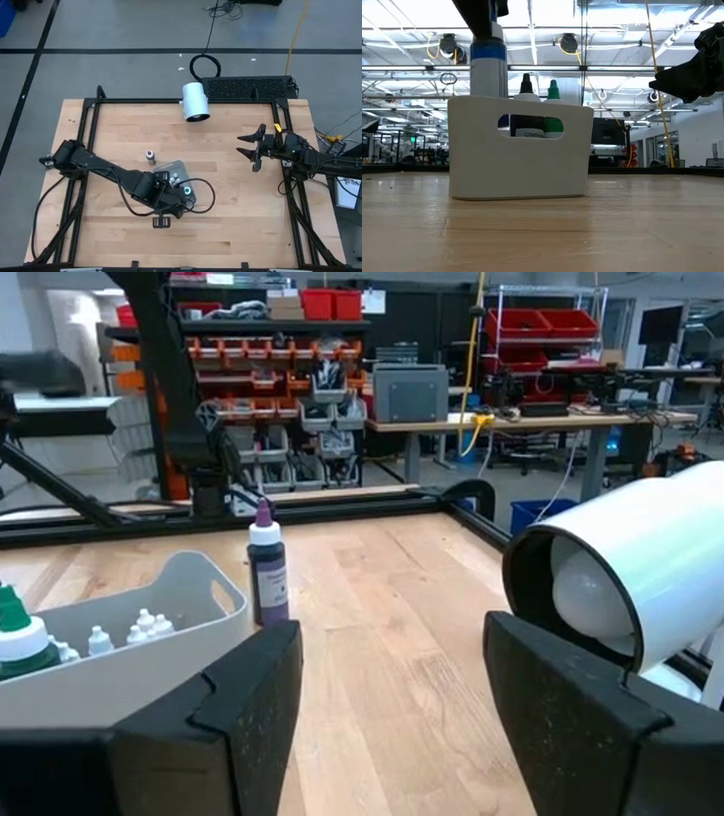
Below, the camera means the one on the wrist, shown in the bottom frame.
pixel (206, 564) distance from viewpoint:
0.41 meters.
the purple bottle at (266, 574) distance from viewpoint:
0.44 meters.
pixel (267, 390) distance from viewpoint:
2.07 meters.
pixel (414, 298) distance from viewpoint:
3.28 meters.
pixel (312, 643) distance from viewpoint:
0.43 meters.
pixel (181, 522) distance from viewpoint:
0.68 meters.
